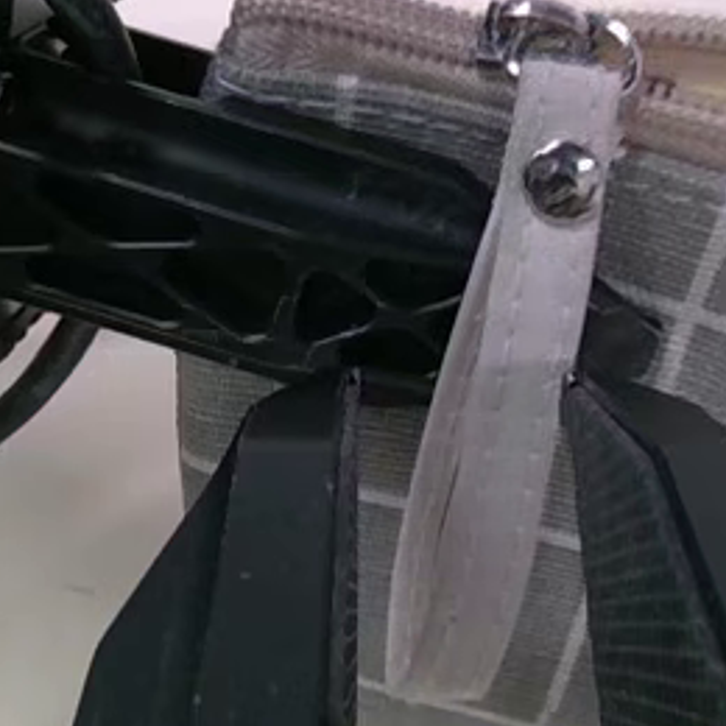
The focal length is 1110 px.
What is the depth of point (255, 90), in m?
0.108
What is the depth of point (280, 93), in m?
0.108
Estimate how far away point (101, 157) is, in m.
0.106
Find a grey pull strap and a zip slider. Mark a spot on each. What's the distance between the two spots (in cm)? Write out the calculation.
Grey pull strap: at (492, 392), depth ≈ 10.3 cm
Zip slider: at (551, 34), depth ≈ 10.3 cm
Offset in the image plane ≈ 3.4 cm
Depth offset = 10.3 - 10.3 = 0.0 cm
Straight-line distance = √(offset in the image plane² + depth offset²) = √(3.4² + 0.0²) = 3.4 cm
